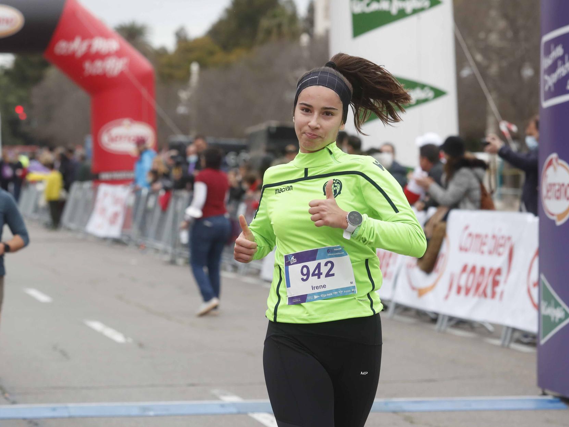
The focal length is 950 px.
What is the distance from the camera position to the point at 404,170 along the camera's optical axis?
11957mm

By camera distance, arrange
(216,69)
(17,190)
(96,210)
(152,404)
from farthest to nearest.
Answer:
(216,69) > (17,190) > (96,210) > (152,404)

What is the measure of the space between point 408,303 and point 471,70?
26.3m

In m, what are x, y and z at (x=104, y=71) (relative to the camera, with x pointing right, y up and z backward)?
(-4.55, 3.58, -24.12)

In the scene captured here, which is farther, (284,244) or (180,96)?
(180,96)

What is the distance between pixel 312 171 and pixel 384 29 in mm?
10941

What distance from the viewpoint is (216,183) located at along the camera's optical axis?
1133 cm

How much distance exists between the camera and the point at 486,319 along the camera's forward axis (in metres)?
9.80

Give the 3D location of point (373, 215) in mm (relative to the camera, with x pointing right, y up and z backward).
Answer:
(339, -8, -3626)

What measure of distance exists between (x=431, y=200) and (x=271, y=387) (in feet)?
26.2

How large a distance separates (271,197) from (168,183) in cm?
1511

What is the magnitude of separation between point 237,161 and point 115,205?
57.5 feet

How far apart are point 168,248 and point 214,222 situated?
7375mm

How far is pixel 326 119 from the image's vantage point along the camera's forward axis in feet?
11.7

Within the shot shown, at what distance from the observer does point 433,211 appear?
36.5 feet

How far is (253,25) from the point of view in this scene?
79712mm

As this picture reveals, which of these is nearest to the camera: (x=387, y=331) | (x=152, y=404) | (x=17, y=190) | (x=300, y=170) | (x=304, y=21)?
(x=300, y=170)

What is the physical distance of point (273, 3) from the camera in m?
78.5

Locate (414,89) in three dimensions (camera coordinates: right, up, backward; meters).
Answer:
(1.91, 1.82, -14.05)

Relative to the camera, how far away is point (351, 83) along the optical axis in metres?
3.78

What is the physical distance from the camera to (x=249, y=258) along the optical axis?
3779 millimetres

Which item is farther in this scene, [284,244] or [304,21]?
[304,21]

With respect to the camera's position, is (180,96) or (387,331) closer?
(387,331)
